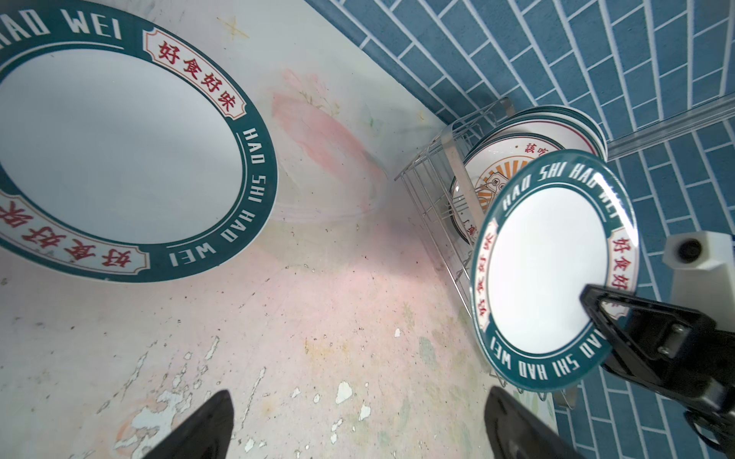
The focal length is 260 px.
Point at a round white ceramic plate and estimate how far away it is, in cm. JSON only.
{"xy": [557, 241], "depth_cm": 21.5}
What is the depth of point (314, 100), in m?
0.32
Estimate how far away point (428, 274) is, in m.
0.40
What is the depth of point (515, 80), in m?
0.49
